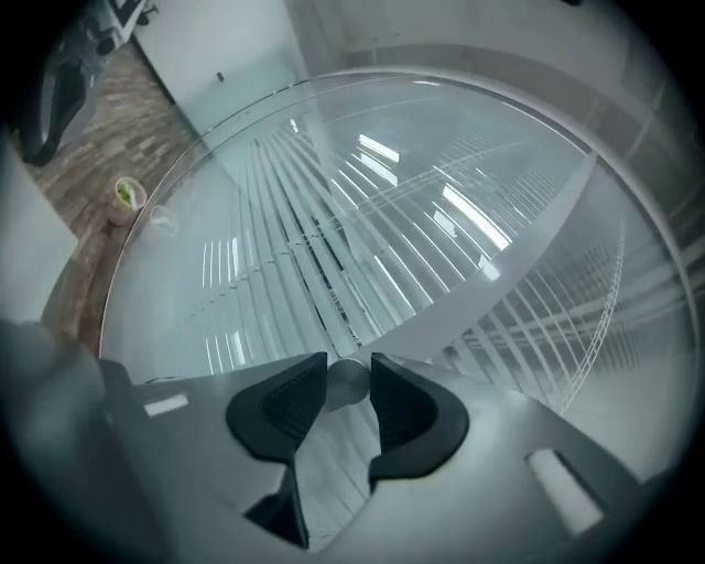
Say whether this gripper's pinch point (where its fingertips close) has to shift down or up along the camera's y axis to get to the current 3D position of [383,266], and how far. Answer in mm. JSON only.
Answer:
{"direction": "up", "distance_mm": 66}

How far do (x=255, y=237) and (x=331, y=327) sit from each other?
0.648 feet

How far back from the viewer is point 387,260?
17.7cm

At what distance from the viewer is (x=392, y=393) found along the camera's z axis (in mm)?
76

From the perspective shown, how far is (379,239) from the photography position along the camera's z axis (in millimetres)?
192

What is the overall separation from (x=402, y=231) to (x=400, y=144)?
0.224 metres

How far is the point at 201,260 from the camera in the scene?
0.834 ft

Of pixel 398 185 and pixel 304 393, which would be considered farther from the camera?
pixel 398 185

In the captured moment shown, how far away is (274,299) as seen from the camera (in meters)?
0.189

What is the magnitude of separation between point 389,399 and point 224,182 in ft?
1.945

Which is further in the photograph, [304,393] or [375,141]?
[375,141]

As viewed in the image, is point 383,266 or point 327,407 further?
point 383,266

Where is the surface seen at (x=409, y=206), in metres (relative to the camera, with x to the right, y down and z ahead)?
(0.074, -0.095, 0.203)

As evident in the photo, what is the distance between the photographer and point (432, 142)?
0.258 meters

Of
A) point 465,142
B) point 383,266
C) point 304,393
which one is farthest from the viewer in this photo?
point 465,142

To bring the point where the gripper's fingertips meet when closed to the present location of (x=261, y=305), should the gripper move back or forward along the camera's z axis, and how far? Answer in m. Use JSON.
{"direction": "forward", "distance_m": 0.083}

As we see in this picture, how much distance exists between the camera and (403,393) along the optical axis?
2.69 inches

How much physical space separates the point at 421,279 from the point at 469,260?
60mm

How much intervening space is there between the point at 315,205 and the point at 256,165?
0.968 feet

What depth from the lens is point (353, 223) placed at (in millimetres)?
211

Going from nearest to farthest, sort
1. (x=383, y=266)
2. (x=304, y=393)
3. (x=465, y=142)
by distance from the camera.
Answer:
(x=304, y=393) → (x=383, y=266) → (x=465, y=142)

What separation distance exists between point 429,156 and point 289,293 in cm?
31.6

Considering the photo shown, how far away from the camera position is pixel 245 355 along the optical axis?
0.166 m

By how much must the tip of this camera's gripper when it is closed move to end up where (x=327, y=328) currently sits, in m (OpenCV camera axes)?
(-0.018, -0.003, 0.053)

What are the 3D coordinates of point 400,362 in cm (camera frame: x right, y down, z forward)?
(2.6, 4.6, 8.3)

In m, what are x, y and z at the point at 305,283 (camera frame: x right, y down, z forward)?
(-0.055, 0.006, 0.190)

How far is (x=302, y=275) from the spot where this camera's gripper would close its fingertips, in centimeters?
11.7
